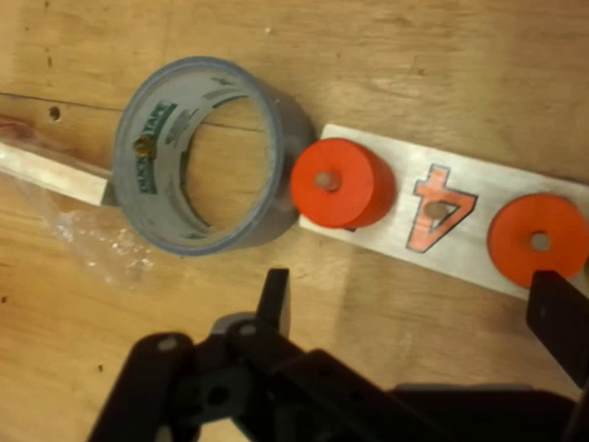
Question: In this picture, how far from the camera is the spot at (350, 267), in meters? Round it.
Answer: 0.23 m.

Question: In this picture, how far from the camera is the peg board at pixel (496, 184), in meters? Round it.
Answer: 0.19 m.

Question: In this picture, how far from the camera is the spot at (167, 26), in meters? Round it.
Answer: 0.27 m.

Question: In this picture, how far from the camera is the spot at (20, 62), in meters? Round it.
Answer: 0.31 m.

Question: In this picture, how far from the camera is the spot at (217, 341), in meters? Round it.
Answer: 0.12 m.

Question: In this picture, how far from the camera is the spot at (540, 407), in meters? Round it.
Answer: 0.09 m.

